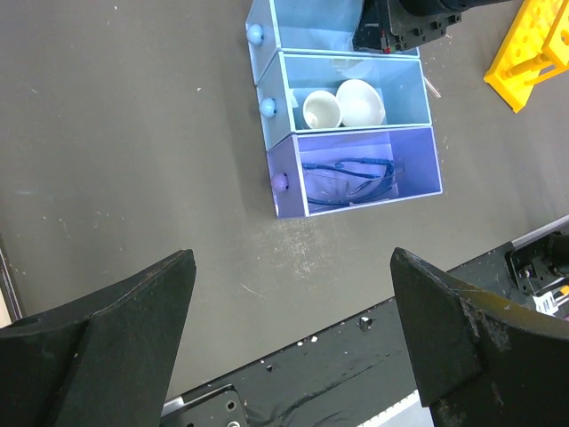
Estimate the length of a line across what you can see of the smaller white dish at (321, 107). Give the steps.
Real size ≈ 4.1 cm
Edge pixels: (302, 111), (339, 107)
Size in the image = √((339 - 302)² + (111 - 107)²) = 37 px
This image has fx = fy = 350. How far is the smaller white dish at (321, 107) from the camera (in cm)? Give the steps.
Distance from the camera = focal length · real size / size in the image = 350 · 4.1 / 37 = 38.8 cm
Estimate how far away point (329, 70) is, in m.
0.365
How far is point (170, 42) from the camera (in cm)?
35.1
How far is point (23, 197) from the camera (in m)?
0.294
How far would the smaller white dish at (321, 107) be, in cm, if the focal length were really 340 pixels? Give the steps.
Distance from the camera = focal length · real size / size in the image = 340 · 4.1 / 37 = 37.7 cm
